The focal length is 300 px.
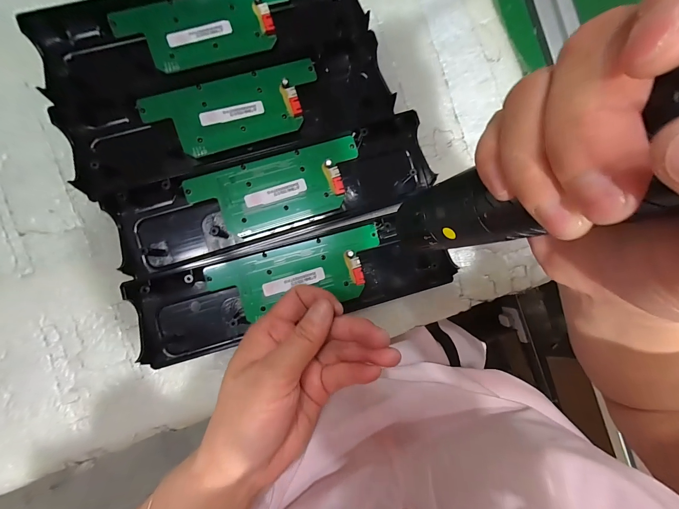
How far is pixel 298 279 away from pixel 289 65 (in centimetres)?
17.4

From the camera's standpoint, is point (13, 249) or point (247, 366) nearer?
point (247, 366)

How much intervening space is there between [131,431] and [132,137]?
22.5 cm

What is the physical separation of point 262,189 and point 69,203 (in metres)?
0.146

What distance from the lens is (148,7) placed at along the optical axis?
230 mm

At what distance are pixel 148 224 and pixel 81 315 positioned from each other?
8.5cm

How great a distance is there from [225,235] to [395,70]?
205mm

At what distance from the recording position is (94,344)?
0.227 meters

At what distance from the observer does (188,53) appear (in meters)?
0.232

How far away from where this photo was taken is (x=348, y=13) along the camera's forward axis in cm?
24.8

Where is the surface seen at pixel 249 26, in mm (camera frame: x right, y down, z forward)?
(-71, -182, 237)

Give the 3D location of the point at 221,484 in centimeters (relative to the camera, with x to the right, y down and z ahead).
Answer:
(-6.2, 12.1, 15.7)

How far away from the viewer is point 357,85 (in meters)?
0.253

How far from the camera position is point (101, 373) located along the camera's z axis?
0.737 ft

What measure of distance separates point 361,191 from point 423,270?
8.5 cm

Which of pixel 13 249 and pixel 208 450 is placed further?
pixel 13 249

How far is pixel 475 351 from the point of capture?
390 mm

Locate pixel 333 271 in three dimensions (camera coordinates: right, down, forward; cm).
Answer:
(-0.4, 1.3, 23.9)

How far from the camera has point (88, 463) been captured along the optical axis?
0.806ft

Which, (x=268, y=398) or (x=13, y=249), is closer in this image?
(x=268, y=398)

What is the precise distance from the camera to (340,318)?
0.186 meters
